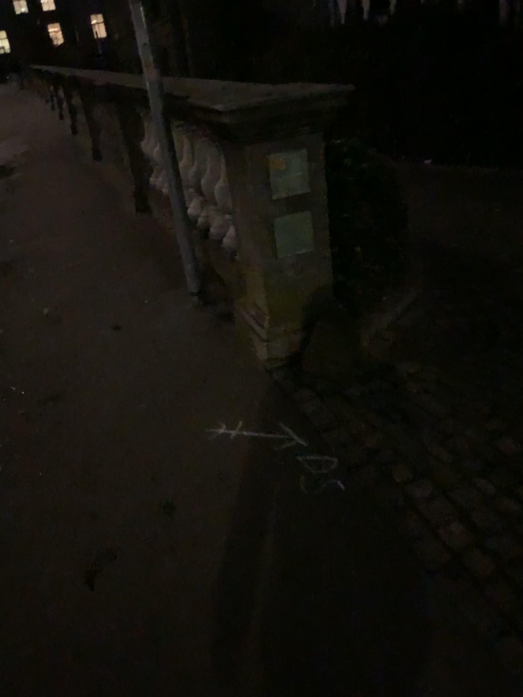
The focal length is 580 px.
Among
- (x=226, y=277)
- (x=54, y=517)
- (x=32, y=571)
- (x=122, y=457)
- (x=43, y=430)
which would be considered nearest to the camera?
(x=32, y=571)

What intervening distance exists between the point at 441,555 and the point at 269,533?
486 mm

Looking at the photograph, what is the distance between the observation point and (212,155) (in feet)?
11.5

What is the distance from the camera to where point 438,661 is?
132 centimetres

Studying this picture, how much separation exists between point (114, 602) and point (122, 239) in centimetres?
334

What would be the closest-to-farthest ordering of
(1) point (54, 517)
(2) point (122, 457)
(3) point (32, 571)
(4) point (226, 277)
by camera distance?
1. (3) point (32, 571)
2. (1) point (54, 517)
3. (2) point (122, 457)
4. (4) point (226, 277)

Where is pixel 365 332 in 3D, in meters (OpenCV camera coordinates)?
(0.53, -0.04, 2.93)

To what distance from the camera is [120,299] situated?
3.44 m

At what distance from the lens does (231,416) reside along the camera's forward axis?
88.1 inches

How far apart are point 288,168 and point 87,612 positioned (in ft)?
5.57

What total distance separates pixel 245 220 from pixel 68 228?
3.02 m

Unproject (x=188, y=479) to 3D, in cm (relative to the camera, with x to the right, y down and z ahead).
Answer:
(-25, 47, 197)

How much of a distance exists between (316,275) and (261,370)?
48 cm

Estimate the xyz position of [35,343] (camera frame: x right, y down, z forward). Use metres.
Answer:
(-1.21, 0.01, 3.10)

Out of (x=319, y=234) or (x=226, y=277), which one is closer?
(x=319, y=234)

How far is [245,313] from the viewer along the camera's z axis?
296cm

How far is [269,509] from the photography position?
70.9 inches

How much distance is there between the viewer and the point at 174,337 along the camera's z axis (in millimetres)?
2900

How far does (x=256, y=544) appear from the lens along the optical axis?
1680 mm

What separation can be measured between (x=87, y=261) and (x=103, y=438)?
87.6 inches

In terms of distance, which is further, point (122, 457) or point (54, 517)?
point (122, 457)

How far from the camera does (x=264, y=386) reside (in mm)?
2391

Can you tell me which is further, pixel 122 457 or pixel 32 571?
pixel 122 457
